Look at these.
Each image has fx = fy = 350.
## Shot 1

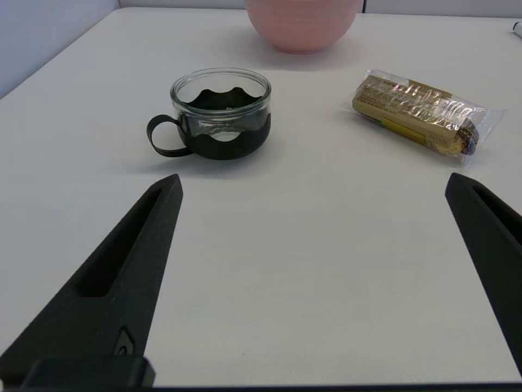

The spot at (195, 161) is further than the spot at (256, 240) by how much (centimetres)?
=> It's 6.4 cm deeper.
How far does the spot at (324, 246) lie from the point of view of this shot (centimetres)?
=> The spot at (324, 246) sits about 22.1 cm away.
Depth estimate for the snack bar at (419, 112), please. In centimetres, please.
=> I'd say 28.5 cm.
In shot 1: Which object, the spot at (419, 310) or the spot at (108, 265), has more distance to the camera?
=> Probably the spot at (419, 310).
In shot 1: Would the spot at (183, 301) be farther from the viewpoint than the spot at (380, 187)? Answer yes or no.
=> No.
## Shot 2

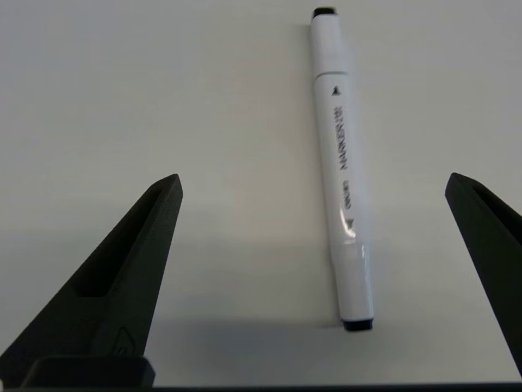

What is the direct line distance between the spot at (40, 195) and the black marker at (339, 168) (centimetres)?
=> roughly 14.4 cm
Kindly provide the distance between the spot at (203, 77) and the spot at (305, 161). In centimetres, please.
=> Around 7.1 cm.
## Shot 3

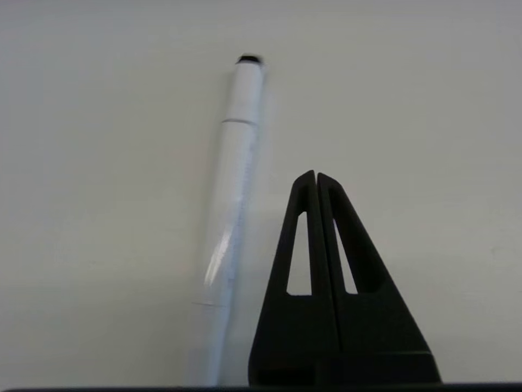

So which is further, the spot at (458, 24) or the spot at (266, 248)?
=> The spot at (458, 24).
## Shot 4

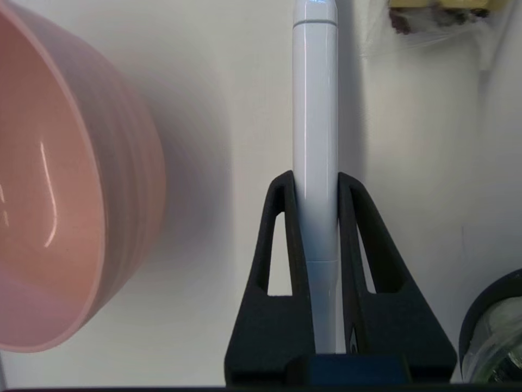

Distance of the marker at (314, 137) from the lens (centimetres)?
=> Maybe 12.2 cm.
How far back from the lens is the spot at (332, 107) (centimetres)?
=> Estimated at 12.2 cm.
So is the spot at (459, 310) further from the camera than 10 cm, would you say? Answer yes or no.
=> Yes.
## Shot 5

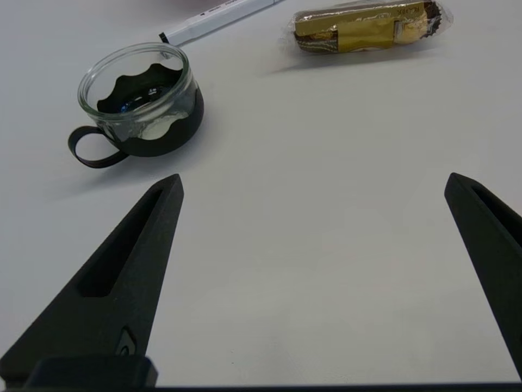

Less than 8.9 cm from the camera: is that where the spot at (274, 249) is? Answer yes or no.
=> No.
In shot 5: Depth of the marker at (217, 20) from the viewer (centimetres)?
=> The depth is 35.2 cm.
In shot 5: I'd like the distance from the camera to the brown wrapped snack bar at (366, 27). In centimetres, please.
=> About 26.7 cm from the camera.
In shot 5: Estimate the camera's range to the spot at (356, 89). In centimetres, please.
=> The spot at (356, 89) sits about 27.0 cm away.
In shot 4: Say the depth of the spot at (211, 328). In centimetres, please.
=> Looks like 22.1 cm.
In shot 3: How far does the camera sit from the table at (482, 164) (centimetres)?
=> I'd estimate 17.7 cm.
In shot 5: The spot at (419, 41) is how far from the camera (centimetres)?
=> Depth: 28.5 cm.
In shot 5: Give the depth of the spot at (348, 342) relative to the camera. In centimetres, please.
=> Around 17.4 cm.
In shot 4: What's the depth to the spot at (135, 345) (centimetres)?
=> The depth is 25.8 cm.
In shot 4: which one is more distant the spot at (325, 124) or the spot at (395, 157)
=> That would be the spot at (395, 157).
